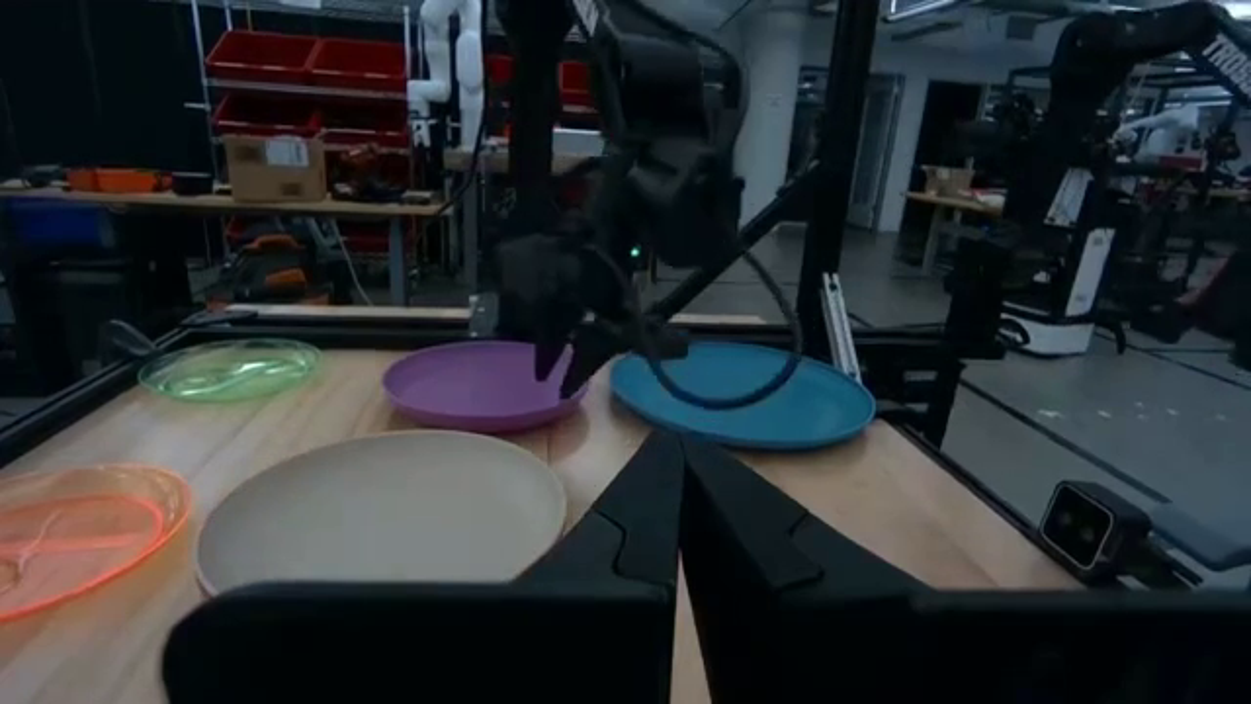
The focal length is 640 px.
Please report the distance between the lens and the purple plate at x=462, y=388. Answer in mm. Tell me briefly.
=> 643 mm from the camera.
Which of the cardboard box at x=276, y=165 and the orange plate at x=88, y=519 is at the front, depth-wise? Tell me briefly.
=> The orange plate.
Measure the width of the cardboard box at x=276, y=165 from the image. Answer in mm. Tell me briefly.
=> It measures about 284 mm.
